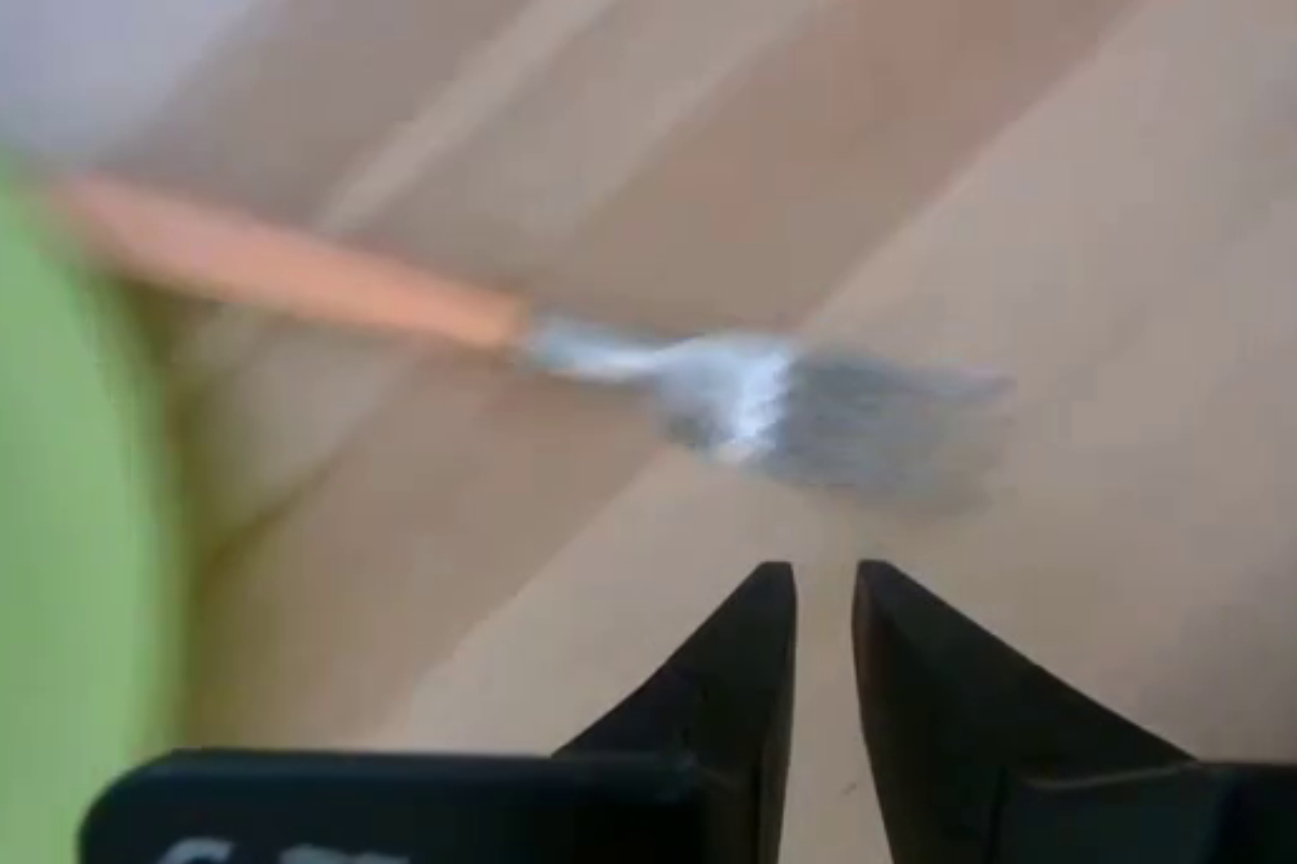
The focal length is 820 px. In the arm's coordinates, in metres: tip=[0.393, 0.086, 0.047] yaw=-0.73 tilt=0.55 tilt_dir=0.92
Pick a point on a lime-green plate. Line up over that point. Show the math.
Lime-green plate: pixel (56, 603)
Going straight down, the gripper lands at: (807, 610)
Gap right in the image ≈ -0.161 m
Gap up in the image ≈ 0.002 m
Image right, in the arm's axes = (cos(yaw), sin(yaw)) = (cos(-0.73), sin(-0.73)) = (0.745, -0.667)
Image up, in the arm's axes = (-sin(yaw), cos(yaw)) = (0.667, 0.745)
Move = gap right · image right + gap up · image up = -0.161 · (0.745, -0.667) + 0.002 · (0.667, 0.745) = (-0.119, 0.109) m
New position = tip + move = (0.393, 0.086) + (-0.119, 0.109) = (0.274, 0.195) m
Distance to move = √((-0.119)² + 0.109²) = 0.161 m
Lined up before moving (within 0.02 m)? 0.161 ≥ 0.02, so no
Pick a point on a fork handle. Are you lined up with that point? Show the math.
Fork handle: pixel (177, 243)
Going straight down, the gripper lands at: (807, 610)
Gap right in the image ≈ -0.140 m
Gap up in the image ≈ 0.081 m
Image right, in the arm's axes = (cos(yaw), sin(yaw)) = (cos(-0.73), sin(-0.73)) = (0.745, -0.667)
Image up, in the arm's axes = (-sin(yaw), cos(yaw)) = (0.667, 0.745)
Move = gap right · image right + gap up · image up = -0.140 · (0.745, -0.667) + 0.081 · (0.667, 0.745) = (-0.050, 0.154) m
New position = tip + move = (0.393, 0.086) + (-0.050, 0.154) = (0.343, 0.240) m
Distance to move = √((-0.050)² + 0.154²) = 0.162 m
Lined up (within 0.02 m)? 0.162 ≥ 0.02, so no
